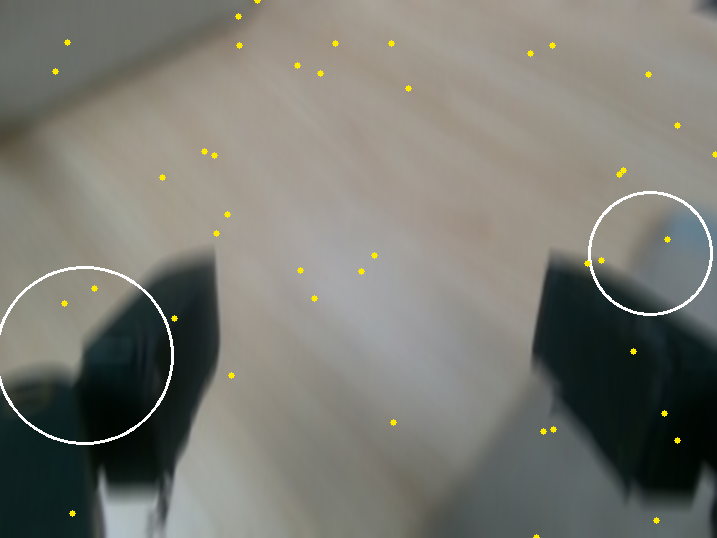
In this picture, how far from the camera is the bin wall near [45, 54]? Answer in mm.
roughly 251 mm
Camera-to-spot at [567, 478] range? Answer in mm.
roughly 174 mm
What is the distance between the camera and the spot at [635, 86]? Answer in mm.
roughly 289 mm
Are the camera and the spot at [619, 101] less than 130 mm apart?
no
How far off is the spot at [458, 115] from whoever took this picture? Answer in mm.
roughly 275 mm
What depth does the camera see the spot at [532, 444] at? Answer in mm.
roughly 180 mm
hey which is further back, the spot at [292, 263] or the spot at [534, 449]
the spot at [292, 263]
